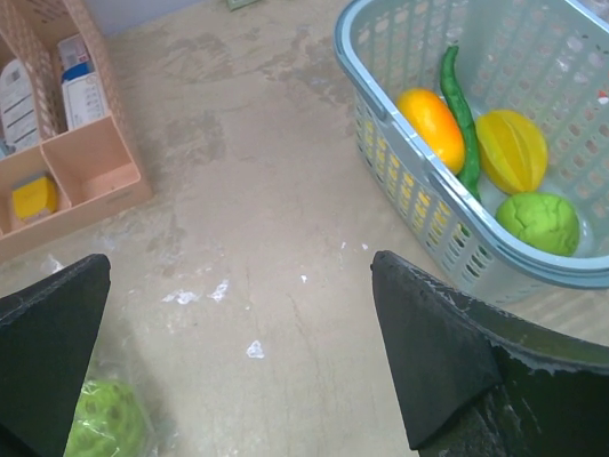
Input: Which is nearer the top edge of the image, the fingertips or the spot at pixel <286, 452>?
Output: The fingertips.
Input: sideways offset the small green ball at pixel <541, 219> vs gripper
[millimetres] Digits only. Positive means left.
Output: -247
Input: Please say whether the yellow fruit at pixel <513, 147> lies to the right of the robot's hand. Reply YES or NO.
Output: YES.
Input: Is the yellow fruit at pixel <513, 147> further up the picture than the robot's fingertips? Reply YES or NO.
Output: YES.
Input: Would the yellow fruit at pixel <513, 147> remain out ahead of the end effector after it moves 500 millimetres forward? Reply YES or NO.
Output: NO.
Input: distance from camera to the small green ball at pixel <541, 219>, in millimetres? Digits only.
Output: 378
